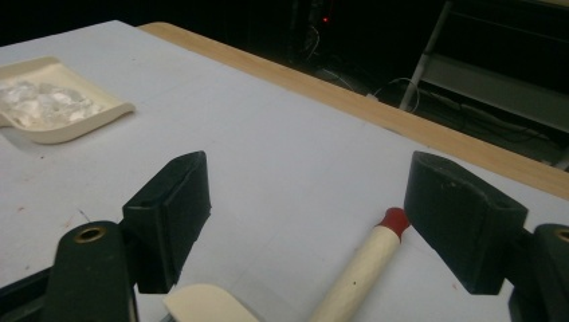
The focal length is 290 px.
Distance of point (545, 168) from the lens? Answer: 0.364 metres
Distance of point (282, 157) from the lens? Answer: 0.310 metres
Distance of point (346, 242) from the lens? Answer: 0.240 metres
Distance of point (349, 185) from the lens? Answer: 0.287 metres
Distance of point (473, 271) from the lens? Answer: 0.072 metres
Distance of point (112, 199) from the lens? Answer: 0.249 metres
